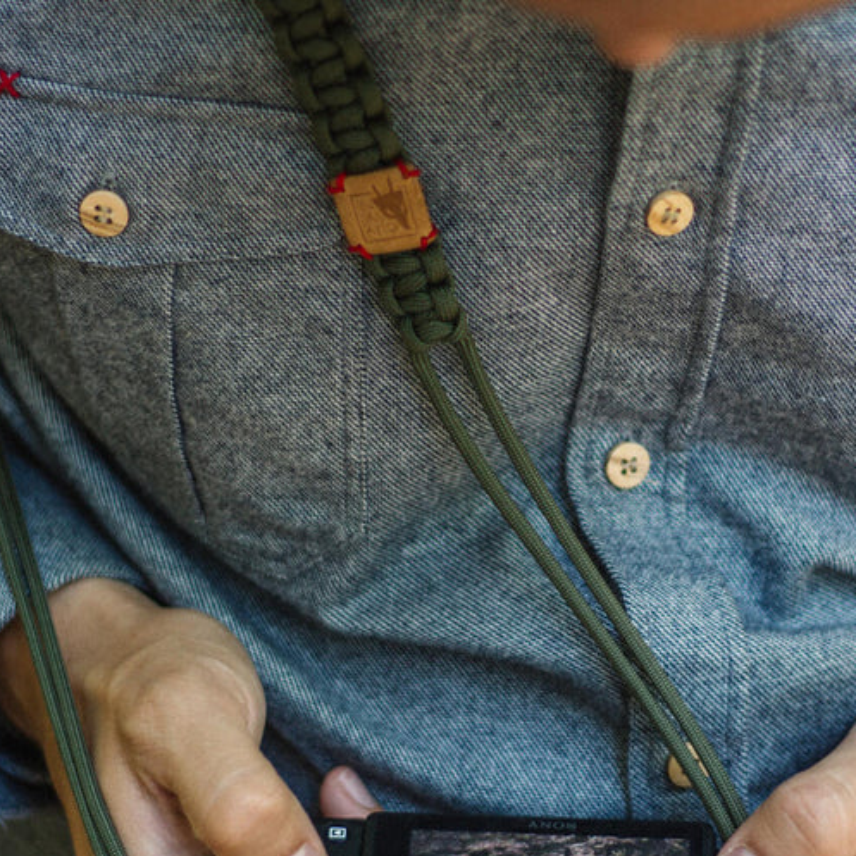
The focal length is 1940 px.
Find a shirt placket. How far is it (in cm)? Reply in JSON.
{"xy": [665, 383], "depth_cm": 46.5}
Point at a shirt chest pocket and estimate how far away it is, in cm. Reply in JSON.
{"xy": [167, 295], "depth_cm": 46.3}
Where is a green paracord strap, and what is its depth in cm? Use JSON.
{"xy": [61, 701], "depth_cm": 48.2}
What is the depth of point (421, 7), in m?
0.434
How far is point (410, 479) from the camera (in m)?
0.480
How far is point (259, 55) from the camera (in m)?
0.443
